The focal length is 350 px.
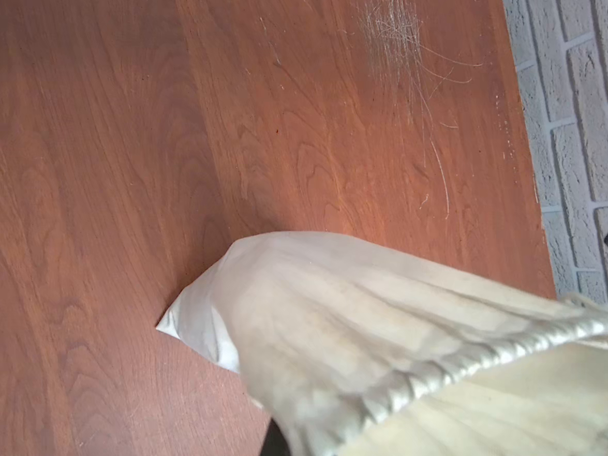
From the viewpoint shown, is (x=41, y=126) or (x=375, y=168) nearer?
(x=41, y=126)

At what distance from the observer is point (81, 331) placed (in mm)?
301

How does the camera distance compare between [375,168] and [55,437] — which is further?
[375,168]

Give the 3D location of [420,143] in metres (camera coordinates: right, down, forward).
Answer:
(0.169, -0.115, 0.509)

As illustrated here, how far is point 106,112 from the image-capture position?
318 mm

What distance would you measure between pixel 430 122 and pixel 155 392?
1.566 ft

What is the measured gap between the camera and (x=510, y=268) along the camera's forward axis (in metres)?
0.59

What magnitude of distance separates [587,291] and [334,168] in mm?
564

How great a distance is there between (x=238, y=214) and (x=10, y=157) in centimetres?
19.9

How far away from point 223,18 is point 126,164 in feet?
0.60

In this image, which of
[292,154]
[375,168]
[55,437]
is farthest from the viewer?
[375,168]

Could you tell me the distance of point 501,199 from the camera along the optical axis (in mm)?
592

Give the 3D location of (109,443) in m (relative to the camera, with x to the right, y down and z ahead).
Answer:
(-0.171, 0.177, 0.308)

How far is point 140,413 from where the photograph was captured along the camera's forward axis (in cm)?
32.0

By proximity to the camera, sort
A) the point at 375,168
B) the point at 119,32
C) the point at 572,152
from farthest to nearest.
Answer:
the point at 572,152
the point at 375,168
the point at 119,32

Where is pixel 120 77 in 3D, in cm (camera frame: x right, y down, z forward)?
(-17.4, -13.4, 32.4)

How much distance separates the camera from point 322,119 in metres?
0.43

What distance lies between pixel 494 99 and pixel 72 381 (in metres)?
0.69

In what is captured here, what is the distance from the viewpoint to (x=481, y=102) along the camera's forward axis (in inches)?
22.76

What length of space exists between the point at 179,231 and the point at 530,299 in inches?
11.81

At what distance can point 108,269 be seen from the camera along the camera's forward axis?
0.31 metres

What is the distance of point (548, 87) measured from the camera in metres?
0.63
